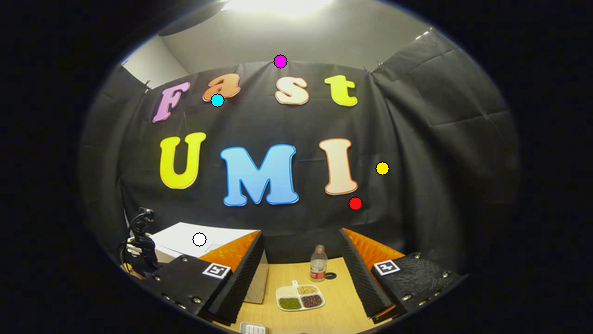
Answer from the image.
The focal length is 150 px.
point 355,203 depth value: 0.666 m
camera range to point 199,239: 0.362 m
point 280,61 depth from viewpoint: 0.685 m
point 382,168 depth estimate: 0.674 m
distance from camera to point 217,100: 0.605 m
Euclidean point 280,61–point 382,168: 0.941 m
